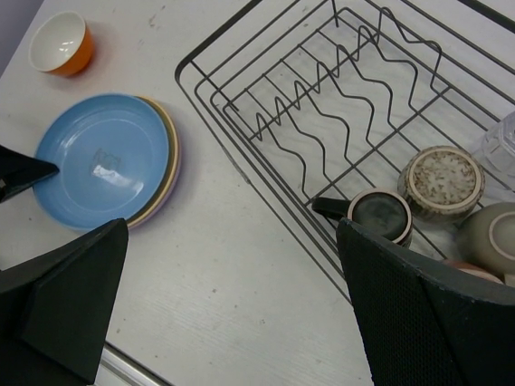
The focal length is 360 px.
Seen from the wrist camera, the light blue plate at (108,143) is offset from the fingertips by 0.180 m to the left.
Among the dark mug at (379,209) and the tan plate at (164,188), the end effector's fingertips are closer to the dark mug.
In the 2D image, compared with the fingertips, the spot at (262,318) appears lower.
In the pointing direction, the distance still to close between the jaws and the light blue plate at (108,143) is 0.282 m.
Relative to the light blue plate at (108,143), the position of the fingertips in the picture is lower.
